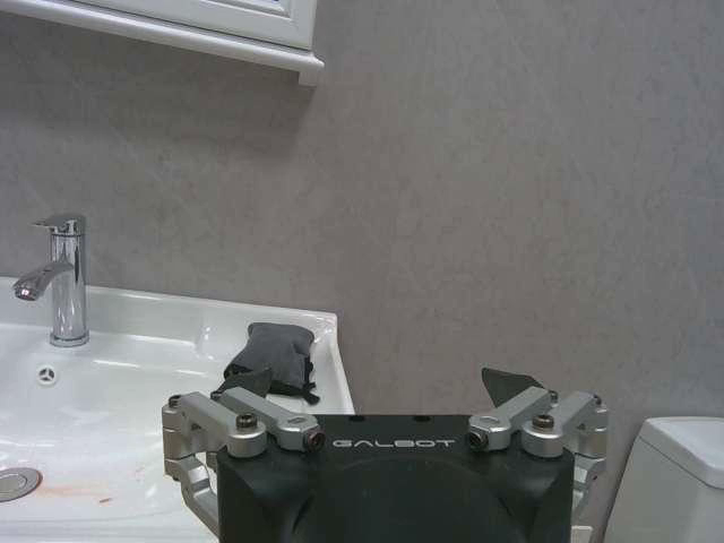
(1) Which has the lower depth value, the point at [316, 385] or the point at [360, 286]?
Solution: The point at [316, 385].
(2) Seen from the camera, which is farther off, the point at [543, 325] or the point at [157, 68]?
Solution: The point at [543, 325].
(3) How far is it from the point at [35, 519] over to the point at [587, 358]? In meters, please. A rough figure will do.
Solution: About 0.91 m.
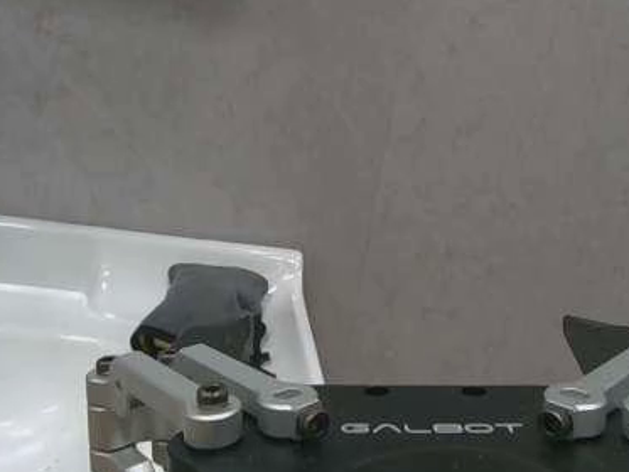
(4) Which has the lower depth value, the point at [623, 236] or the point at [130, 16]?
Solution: The point at [130, 16].
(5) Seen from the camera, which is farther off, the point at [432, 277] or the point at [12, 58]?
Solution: The point at [432, 277].
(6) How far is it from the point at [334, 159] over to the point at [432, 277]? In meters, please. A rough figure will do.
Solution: About 0.20 m.
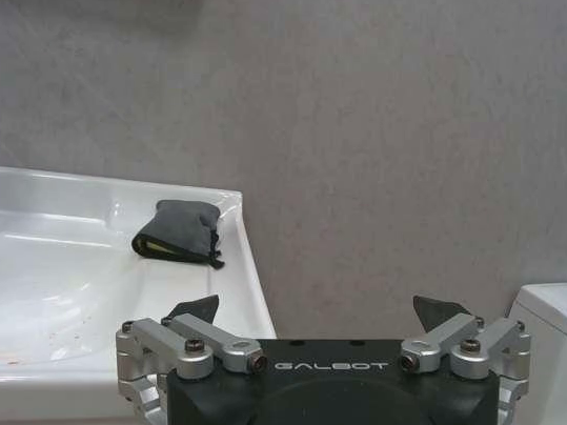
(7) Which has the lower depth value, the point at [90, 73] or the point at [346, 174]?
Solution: The point at [90, 73].
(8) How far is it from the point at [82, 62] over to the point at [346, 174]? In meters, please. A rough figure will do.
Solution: About 0.49 m.
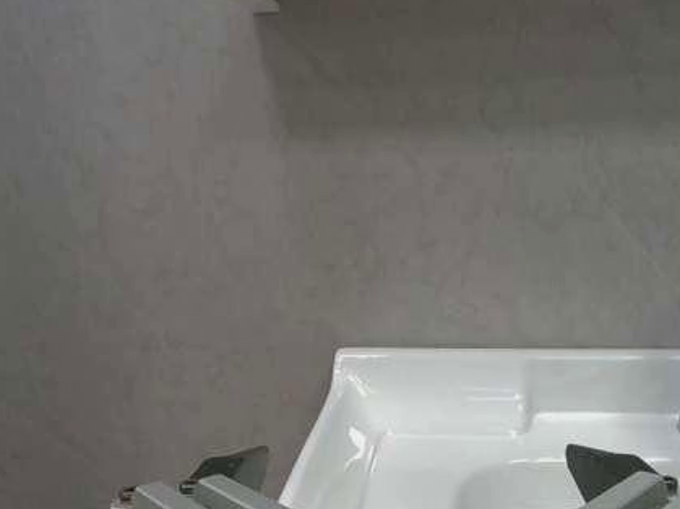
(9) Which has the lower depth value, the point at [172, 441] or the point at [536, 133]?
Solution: The point at [536, 133].
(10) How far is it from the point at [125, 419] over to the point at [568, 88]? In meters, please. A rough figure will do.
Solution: About 0.64 m.
